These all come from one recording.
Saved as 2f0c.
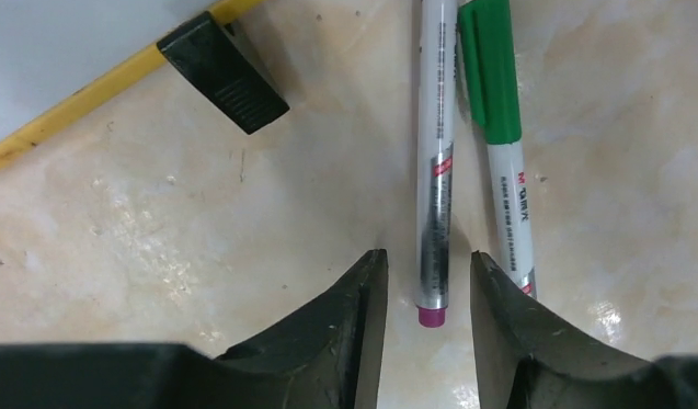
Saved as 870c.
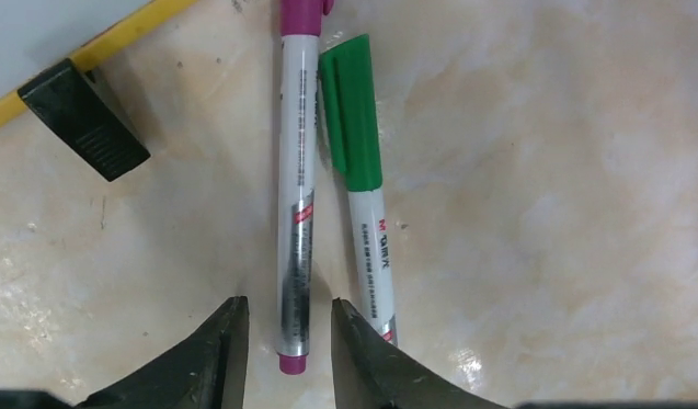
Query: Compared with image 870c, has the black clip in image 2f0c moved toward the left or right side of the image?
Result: right
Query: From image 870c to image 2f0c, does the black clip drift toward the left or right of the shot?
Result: right
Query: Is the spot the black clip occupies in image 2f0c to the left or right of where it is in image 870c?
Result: right
